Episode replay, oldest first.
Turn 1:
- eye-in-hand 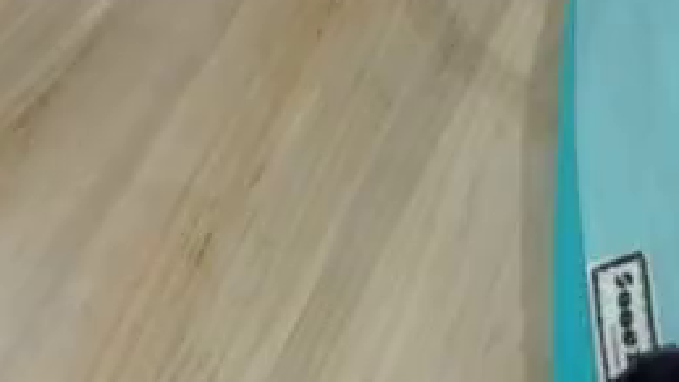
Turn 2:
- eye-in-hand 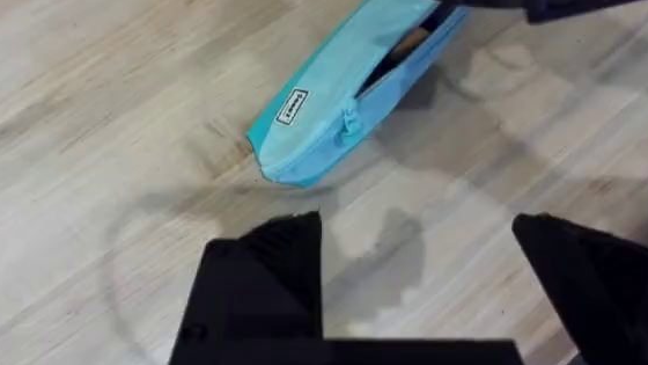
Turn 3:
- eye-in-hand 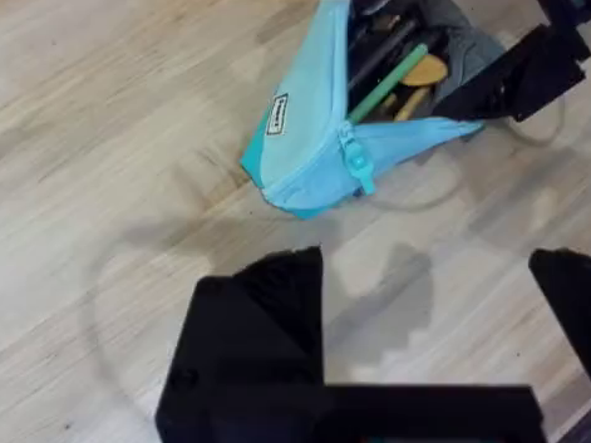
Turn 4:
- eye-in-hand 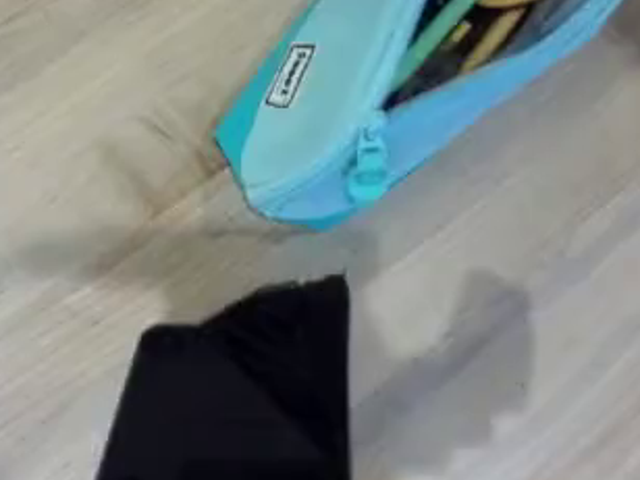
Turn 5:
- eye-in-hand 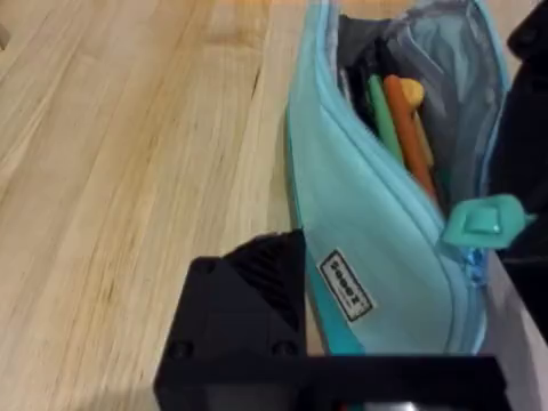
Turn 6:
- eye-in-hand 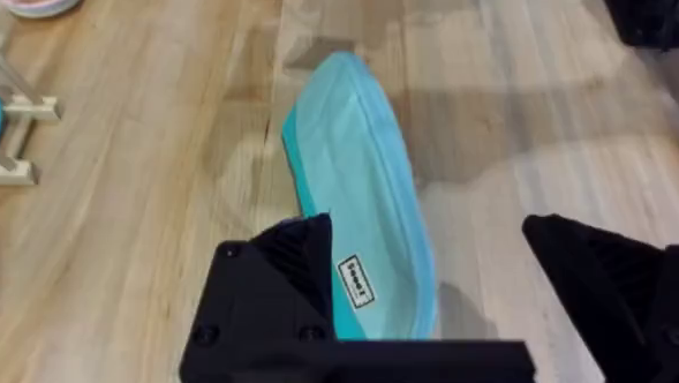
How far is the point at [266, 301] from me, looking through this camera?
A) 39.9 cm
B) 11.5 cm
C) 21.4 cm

B

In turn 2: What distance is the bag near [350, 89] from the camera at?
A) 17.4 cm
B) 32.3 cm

B

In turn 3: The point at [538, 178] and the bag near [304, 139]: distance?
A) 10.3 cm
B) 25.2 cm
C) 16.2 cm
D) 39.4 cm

B

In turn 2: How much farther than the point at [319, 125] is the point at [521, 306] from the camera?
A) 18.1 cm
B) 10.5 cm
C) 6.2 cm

B

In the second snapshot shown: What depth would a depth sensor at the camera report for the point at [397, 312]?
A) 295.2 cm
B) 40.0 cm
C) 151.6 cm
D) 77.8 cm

B

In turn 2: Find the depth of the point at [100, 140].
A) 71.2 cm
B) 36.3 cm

B

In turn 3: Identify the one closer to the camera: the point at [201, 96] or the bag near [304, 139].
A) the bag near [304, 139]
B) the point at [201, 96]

A

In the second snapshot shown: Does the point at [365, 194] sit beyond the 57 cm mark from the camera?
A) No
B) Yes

A

